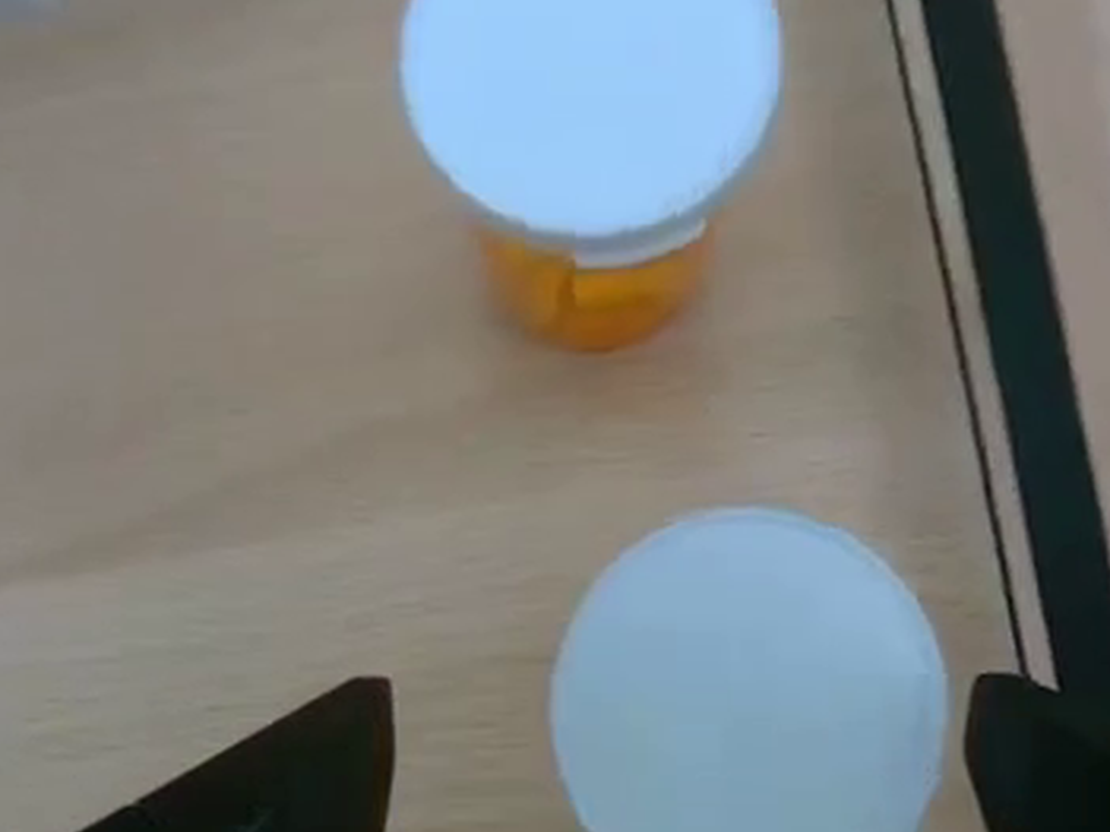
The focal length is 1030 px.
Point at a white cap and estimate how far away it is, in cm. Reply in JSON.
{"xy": [747, 703], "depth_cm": 11.1}
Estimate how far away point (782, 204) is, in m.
0.183
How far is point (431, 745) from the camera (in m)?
0.177
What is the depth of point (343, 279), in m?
0.184
